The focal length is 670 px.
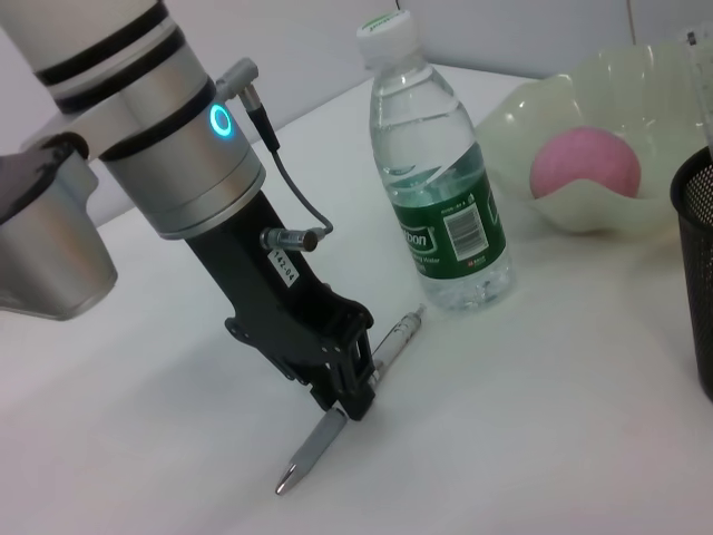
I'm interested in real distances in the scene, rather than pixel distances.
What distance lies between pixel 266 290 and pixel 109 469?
200mm

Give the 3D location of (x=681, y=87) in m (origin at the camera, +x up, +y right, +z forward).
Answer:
(0.132, 0.230, 0.495)

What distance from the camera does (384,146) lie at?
0.377m

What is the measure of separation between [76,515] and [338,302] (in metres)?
0.215

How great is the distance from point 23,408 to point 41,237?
0.365m

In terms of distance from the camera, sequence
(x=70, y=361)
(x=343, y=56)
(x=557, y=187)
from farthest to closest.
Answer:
1. (x=343, y=56)
2. (x=70, y=361)
3. (x=557, y=187)

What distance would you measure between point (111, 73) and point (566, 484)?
25.3 cm

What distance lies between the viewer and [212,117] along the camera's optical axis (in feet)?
0.901

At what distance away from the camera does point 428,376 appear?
0.393 meters

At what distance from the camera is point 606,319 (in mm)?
379

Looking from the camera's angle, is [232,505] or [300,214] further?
[300,214]

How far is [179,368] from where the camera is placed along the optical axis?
493mm

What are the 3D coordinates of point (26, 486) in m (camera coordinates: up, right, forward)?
(-0.142, -0.220, 0.444)

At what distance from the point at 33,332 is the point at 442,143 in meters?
0.454

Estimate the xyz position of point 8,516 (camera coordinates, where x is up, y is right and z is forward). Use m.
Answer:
(-0.155, -0.222, 0.425)

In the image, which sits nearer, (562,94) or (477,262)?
(477,262)

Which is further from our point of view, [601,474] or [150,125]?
[601,474]

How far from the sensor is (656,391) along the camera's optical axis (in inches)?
12.92

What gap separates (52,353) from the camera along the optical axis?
58.3 centimetres

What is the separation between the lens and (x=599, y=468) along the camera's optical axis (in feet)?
0.999

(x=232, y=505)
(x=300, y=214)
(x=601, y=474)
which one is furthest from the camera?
(x=300, y=214)

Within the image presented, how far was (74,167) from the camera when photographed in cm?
23.2

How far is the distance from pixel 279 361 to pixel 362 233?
0.222 metres
